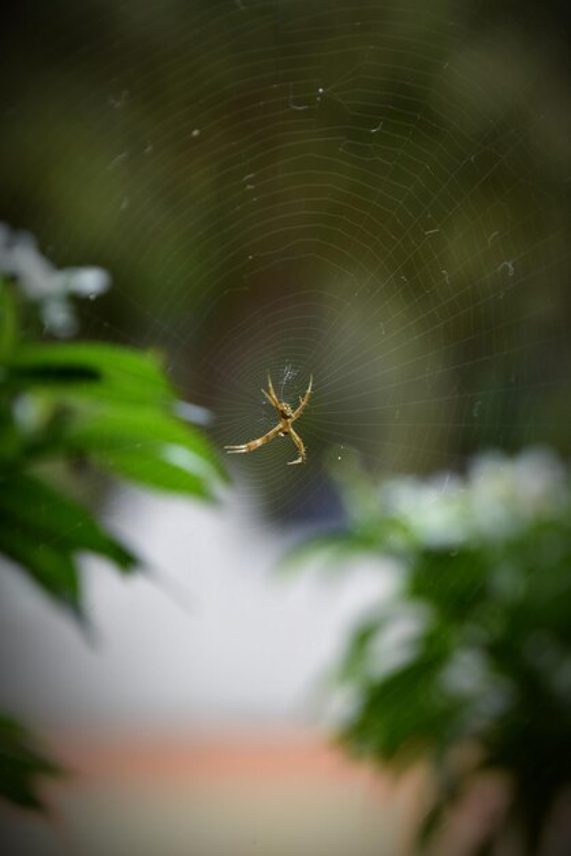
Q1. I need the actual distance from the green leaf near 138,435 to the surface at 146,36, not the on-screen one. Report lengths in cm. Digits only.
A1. 21.1

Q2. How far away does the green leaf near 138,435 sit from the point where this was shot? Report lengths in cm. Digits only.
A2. 39.0

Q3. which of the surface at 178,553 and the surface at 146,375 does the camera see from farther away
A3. surface at 178,553

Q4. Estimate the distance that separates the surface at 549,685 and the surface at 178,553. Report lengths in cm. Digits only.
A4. 16.5

